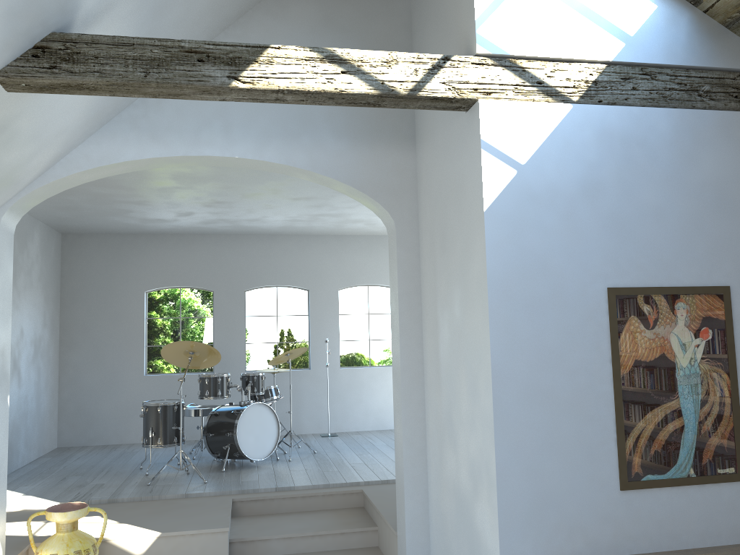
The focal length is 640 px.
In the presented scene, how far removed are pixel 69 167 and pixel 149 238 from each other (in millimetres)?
5182

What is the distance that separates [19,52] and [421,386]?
306 cm

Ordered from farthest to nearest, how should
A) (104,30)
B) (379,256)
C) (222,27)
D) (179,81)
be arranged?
(379,256)
(222,27)
(104,30)
(179,81)

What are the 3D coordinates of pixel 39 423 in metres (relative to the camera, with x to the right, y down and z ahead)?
(-4.11, 1.82, 7.97)

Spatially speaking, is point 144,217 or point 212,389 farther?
point 144,217

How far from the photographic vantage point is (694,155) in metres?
3.58

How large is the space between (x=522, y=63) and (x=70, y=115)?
262 centimetres

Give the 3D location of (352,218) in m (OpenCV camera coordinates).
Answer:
(-0.23, -0.78, 8.46)

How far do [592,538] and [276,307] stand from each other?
684 cm

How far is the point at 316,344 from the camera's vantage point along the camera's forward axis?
949 centimetres

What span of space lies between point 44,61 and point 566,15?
2.69 metres

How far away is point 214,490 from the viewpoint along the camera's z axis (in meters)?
5.89

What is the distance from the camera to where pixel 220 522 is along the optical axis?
195 inches

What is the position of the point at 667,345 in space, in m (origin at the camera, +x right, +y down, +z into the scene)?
(1.59, 0.37, 3.43)

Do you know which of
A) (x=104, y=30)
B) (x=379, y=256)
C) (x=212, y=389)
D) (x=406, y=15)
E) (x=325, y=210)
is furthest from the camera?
(x=379, y=256)

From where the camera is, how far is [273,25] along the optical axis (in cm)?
452

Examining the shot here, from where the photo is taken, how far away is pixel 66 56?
302 cm

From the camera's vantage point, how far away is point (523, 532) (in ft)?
10.4

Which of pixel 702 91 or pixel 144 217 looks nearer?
pixel 702 91

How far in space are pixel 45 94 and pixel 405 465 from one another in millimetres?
3149

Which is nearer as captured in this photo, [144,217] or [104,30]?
[104,30]

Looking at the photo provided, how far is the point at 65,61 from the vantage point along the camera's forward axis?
9.92 ft

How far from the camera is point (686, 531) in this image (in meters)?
3.34
